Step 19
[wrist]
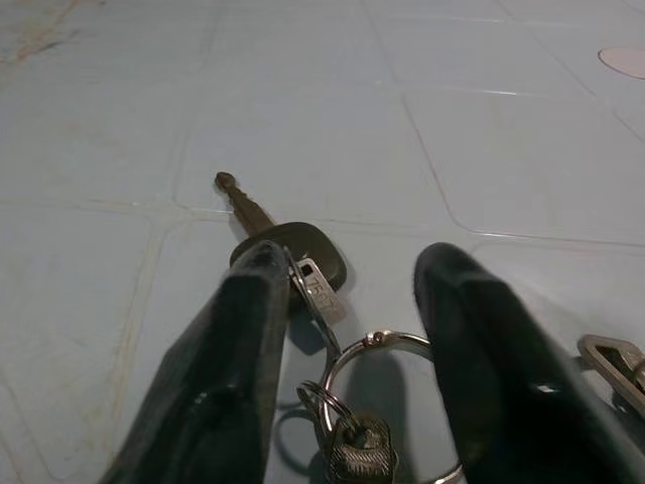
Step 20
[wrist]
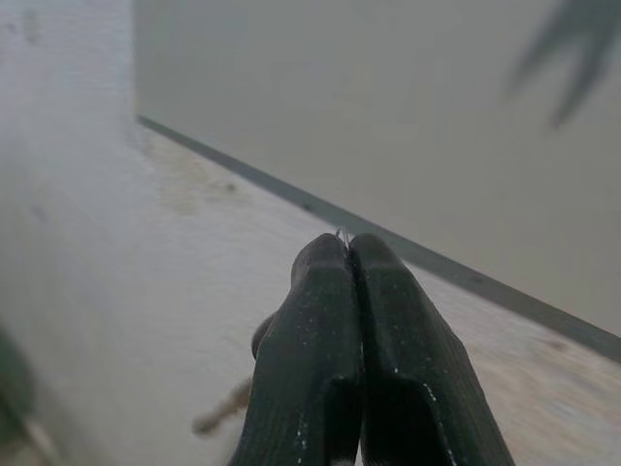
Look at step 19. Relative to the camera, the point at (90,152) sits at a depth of 6.6in.
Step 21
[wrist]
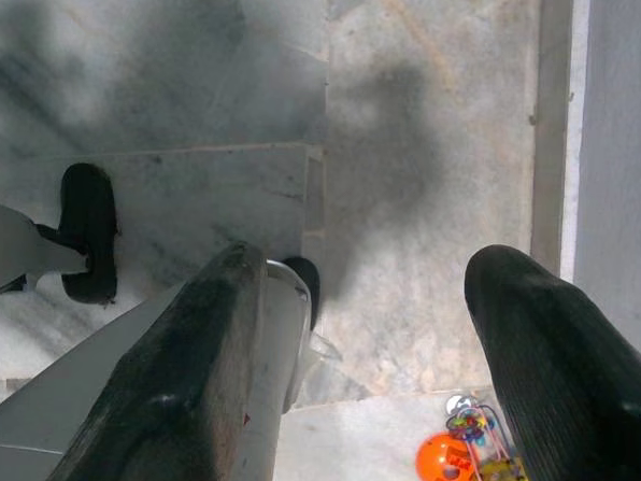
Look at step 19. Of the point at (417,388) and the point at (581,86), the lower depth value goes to the point at (417,388).
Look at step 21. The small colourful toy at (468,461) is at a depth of 24.4in.
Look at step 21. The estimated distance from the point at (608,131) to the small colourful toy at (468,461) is 18.6in.
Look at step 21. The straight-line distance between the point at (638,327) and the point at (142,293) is 23.9in.
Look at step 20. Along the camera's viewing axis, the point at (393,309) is 2.5in out.
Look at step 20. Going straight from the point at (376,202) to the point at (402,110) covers 1.5in.
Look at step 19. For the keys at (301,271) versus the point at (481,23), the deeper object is the point at (481,23).
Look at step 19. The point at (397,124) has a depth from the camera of 7.4in.
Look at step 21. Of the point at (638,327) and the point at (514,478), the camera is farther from the point at (514,478).
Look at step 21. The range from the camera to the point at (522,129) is 23.3in.
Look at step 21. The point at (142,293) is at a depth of 25.1in.
